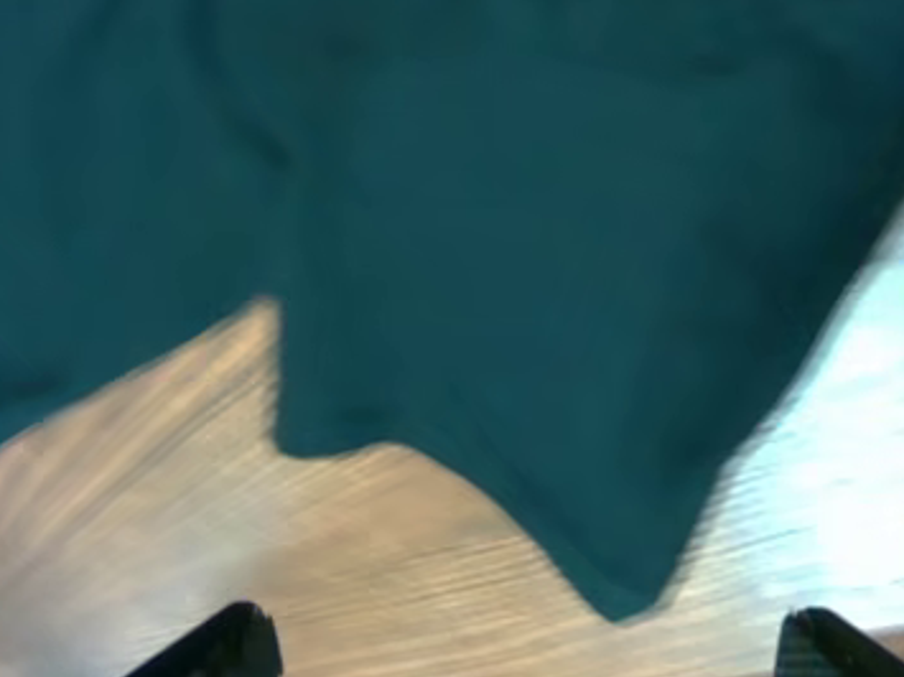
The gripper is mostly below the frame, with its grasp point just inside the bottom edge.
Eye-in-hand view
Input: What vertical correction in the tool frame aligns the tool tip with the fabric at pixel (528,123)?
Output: It's 36 millimetres up in the gripper's frame.
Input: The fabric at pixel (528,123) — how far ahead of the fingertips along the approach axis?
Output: Something like 140 millimetres.
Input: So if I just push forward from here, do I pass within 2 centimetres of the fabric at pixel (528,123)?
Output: no
